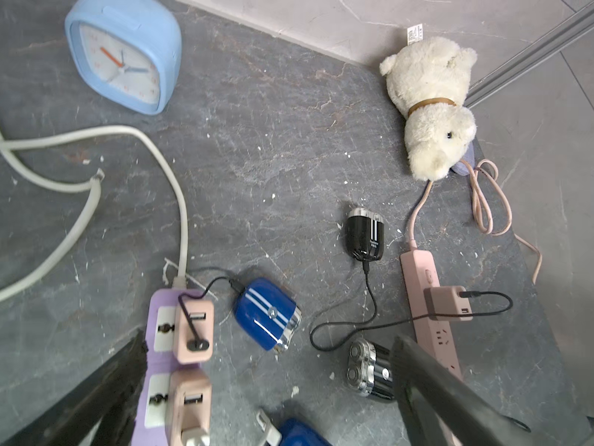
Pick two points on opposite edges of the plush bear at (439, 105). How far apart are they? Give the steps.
True span ≈ 25.7 cm
Edges: (423, 40), (456, 172)
Span in the image = √((456 - 423)² + (172 - 40)²) = 136 px
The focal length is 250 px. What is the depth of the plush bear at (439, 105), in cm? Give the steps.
Distance = focal length · true span / span in the image = 250 · 25.7 / 136 = 47.2 cm
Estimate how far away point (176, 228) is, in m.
0.28
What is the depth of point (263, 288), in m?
0.27
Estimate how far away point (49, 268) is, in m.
0.20
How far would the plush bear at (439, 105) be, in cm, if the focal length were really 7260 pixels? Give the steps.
Distance = focal length · true span / span in the image = 7260 · 25.7 / 136 = 1371.9 cm
